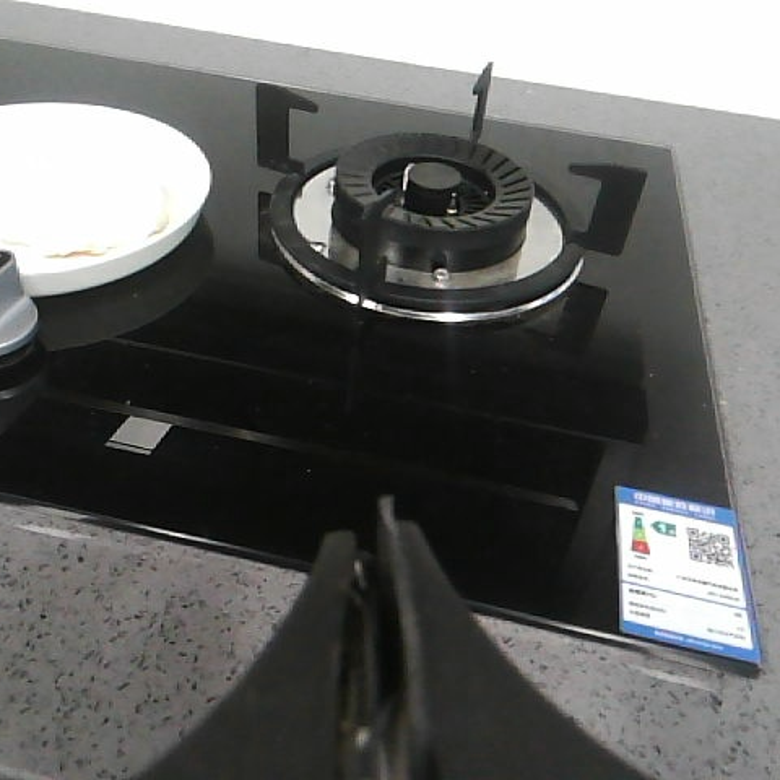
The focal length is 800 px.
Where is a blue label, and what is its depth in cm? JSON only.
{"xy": [688, 574], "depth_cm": 28.9}
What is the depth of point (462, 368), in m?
0.368
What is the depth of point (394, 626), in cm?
8.8
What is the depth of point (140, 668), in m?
0.252
